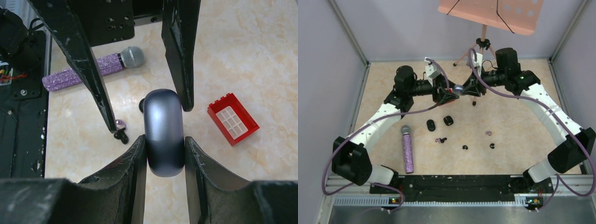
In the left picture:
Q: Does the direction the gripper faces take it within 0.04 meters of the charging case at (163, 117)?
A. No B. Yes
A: B
